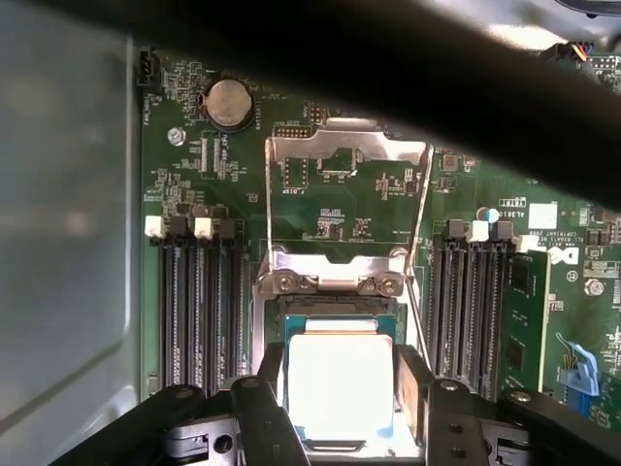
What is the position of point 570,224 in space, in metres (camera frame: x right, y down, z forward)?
(0.120, -0.006, 0.176)

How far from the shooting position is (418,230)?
171 mm

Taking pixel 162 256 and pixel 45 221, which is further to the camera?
pixel 162 256

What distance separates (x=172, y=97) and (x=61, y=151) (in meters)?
0.063

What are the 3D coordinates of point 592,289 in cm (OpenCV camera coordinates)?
(13.1, 2.4, 17.6)

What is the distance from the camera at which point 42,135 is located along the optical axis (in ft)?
0.369

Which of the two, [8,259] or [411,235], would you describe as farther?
[411,235]

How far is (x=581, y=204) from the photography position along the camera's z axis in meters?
0.175

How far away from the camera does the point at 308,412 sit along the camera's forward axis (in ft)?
0.485

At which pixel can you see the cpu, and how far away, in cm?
(339,384), 14.7 cm

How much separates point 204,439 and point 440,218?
0.131 m

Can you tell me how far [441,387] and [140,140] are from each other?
0.514 feet

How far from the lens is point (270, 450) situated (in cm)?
7.6

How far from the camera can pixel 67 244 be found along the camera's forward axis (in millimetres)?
127

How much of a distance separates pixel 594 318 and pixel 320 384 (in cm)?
13.5

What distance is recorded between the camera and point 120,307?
164mm

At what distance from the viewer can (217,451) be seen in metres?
0.097

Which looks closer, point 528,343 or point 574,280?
point 528,343
